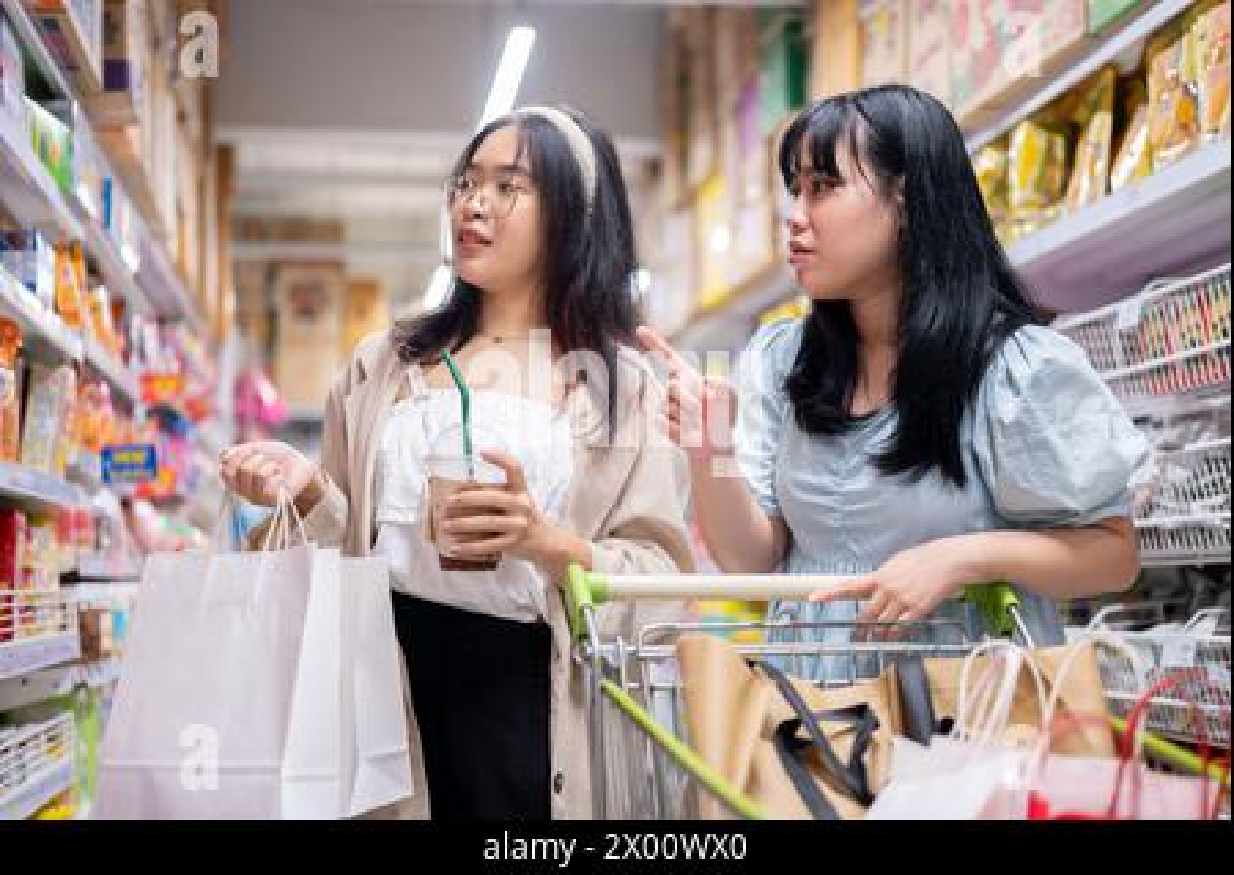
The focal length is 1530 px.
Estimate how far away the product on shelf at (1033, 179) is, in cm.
275.0
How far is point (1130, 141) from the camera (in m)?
2.566
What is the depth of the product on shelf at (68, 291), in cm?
266.8
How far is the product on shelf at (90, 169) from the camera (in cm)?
277.9
